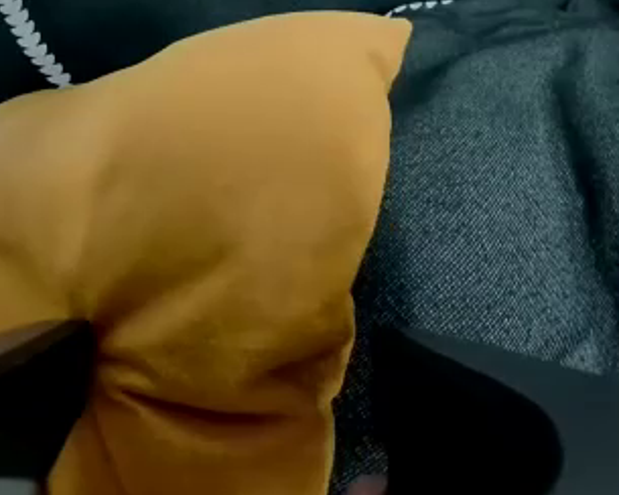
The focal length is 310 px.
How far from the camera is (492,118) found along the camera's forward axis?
0.579 ft

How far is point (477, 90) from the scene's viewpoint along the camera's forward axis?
19.1 cm

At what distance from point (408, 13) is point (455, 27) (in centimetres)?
5.5

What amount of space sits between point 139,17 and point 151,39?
31 millimetres

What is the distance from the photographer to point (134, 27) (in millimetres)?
259

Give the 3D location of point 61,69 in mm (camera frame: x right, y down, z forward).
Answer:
(-337, -238, 286)

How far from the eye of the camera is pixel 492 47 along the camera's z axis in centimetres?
21.6

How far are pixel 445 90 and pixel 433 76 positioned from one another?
2.8 centimetres

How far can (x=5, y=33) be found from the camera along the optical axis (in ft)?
0.726

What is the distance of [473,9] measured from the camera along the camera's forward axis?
0.824 ft

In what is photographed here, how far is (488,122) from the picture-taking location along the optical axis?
175mm

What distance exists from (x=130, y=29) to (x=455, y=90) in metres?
0.351

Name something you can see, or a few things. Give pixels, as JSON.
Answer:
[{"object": "large orange cushion", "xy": [169, 222]}, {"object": "dark grey cushion", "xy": [553, 201]}]

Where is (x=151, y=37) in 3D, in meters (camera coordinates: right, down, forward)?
(-0.179, -0.246, 0.273)

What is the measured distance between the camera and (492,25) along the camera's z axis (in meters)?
0.238
